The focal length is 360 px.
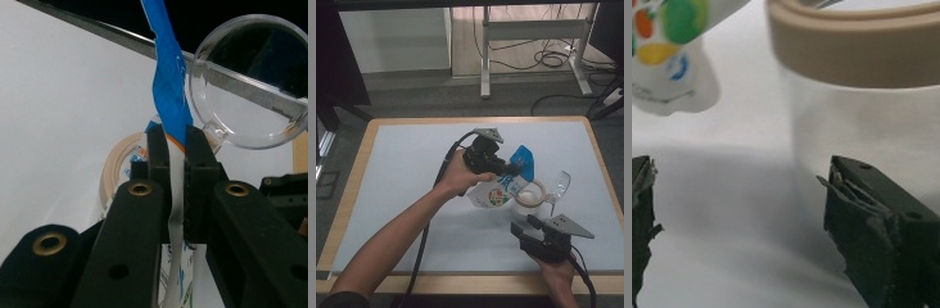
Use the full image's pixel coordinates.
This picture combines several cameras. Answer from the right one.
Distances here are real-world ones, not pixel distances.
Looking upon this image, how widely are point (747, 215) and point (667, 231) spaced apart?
0.041m

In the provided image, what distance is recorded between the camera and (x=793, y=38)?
102 millimetres

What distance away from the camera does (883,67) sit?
92 mm

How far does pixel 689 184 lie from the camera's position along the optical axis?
193 millimetres

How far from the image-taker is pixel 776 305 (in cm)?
13.7

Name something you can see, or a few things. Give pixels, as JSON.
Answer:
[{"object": "jar", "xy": [929, 105]}]

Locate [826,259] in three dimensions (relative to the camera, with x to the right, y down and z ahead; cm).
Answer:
(1.5, 4.3, 15.0)

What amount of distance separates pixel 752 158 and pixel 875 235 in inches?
5.10

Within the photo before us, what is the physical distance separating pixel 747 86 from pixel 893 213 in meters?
0.204

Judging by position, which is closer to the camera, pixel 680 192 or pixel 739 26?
pixel 680 192

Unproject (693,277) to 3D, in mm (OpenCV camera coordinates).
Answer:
(-40, 54, 149)

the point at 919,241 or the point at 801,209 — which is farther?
the point at 801,209

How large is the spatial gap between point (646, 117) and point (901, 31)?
21.3 centimetres

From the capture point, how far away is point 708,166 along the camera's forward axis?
0.203 metres

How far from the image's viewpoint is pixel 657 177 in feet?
0.661

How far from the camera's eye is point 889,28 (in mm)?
87

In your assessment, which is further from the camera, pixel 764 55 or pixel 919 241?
pixel 764 55

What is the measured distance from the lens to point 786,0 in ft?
0.366
